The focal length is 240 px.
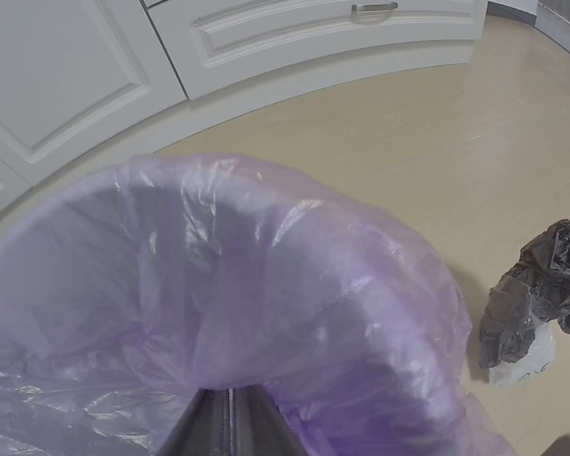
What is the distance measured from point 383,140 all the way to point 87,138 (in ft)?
1.81

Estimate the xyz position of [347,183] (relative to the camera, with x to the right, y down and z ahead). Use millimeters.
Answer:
(96, -69, 378)

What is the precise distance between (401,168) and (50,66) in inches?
23.14

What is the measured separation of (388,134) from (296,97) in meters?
0.21

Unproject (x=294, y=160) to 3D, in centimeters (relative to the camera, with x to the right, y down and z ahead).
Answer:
(1.8, -11.2, 41.2)

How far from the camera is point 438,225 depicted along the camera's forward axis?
328 millimetres

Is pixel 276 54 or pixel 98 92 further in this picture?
pixel 276 54

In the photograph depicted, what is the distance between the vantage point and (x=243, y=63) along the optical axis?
402 millimetres

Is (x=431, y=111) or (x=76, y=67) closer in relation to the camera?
(x=76, y=67)

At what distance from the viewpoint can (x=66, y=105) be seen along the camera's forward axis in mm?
294

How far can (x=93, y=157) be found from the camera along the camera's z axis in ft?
1.32

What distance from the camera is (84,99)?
30.7cm

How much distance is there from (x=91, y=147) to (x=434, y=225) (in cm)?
61.1

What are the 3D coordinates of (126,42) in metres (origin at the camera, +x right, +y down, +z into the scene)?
(-0.227, -0.305, 0.280)

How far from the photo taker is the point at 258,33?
14.47 inches

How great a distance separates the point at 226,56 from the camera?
1.242 feet

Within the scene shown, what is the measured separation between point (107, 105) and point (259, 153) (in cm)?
29.6

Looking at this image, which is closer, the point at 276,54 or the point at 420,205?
the point at 420,205

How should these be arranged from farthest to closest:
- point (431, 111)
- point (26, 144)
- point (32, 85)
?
point (431, 111) → point (26, 144) → point (32, 85)

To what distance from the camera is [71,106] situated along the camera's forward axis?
0.30 m

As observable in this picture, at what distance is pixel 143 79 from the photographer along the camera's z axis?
342 mm

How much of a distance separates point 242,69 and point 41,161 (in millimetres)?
446

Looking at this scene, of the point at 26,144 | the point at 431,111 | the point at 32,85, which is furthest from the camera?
the point at 431,111
